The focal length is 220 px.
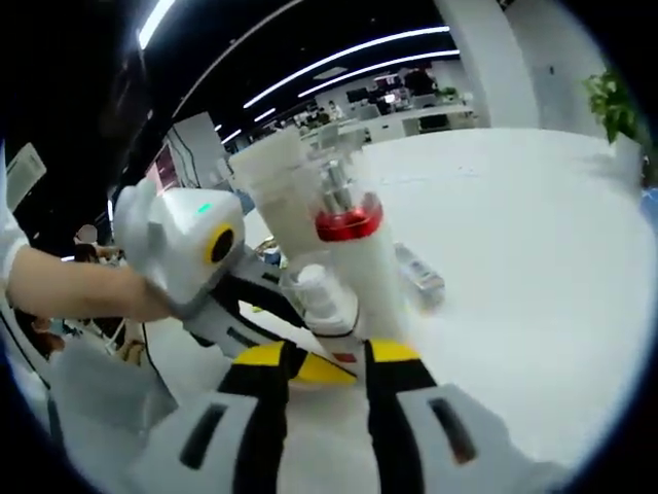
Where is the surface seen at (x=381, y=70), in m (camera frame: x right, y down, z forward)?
(1.405, -4.470, 3.998)

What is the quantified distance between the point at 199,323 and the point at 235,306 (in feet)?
0.157

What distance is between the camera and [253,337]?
132 millimetres

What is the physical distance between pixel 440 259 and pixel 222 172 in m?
4.209

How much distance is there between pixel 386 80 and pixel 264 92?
294.3cm

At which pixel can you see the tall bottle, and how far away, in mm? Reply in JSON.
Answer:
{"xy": [355, 242], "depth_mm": 118}

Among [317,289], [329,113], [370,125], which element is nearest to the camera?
[317,289]

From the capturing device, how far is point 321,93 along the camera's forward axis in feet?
15.205

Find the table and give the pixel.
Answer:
(514,237)

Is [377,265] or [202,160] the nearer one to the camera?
[377,265]

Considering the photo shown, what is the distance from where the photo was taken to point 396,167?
0.556 m

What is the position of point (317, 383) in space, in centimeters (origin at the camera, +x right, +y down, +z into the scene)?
(-0.7, 9.4, 12.6)

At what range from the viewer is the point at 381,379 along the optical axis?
72 millimetres

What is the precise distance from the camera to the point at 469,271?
199mm

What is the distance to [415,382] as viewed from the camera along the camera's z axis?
0.066 metres

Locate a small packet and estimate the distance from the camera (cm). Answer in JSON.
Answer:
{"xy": [419, 273], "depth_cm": 19.2}

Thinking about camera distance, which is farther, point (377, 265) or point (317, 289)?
point (377, 265)

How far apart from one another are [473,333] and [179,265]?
22.1 centimetres

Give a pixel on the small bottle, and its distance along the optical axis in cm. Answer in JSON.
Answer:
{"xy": [318, 292], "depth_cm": 10.3}

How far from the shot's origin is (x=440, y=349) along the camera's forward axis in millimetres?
149

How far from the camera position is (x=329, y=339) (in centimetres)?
11.6
